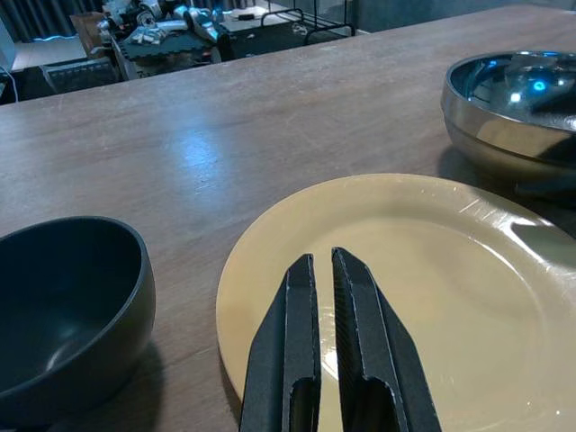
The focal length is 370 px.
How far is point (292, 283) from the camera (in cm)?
8.9
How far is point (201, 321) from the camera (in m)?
0.200
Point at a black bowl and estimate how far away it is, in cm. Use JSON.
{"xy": [63, 310], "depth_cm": 19.1}
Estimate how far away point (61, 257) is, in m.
0.185
